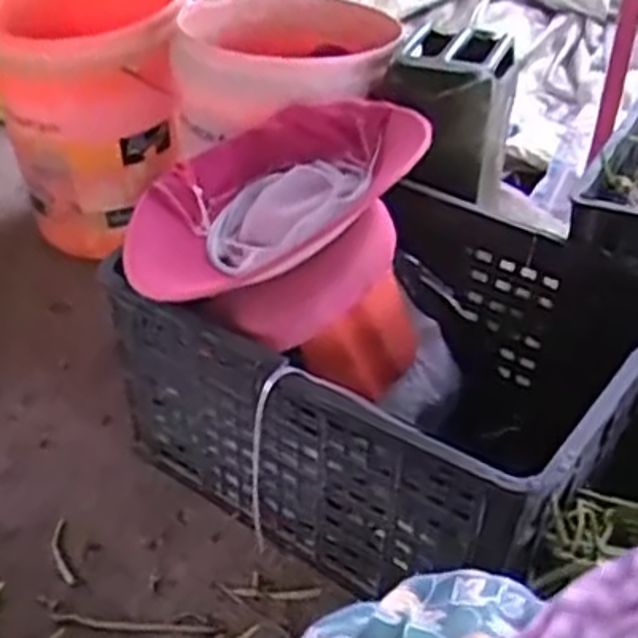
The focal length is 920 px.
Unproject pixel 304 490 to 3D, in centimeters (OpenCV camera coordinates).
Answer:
(-1.5, 17.3, 92.0)

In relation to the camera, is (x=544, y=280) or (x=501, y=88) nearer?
(x=544, y=280)

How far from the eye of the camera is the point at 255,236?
99.7 cm

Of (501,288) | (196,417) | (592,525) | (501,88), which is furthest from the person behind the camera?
(501,88)

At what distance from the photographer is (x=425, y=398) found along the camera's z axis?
3.300 feet

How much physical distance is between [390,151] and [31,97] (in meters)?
0.539

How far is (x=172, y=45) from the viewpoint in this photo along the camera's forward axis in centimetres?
114.9

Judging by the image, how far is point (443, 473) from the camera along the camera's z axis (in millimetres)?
774

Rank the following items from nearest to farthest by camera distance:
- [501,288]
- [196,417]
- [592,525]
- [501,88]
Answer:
[592,525]
[196,417]
[501,288]
[501,88]

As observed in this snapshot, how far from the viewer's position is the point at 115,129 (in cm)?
128.0

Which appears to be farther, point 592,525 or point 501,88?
point 501,88

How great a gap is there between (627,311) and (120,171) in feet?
2.389

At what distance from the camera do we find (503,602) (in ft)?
1.338

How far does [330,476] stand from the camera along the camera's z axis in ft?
2.900

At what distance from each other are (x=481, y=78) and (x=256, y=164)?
0.318 metres

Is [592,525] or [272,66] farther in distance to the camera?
[272,66]

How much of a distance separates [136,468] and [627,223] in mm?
614

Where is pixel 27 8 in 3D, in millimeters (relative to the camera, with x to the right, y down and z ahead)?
(-432, -461, 1348)

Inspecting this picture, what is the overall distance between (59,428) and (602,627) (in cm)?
91.8

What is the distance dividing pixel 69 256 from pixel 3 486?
1.588ft

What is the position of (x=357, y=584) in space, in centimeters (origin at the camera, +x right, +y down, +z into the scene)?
(3.9, 27.5, 94.7)

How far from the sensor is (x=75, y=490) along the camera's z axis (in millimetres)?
1051

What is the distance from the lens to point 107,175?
1.330 meters
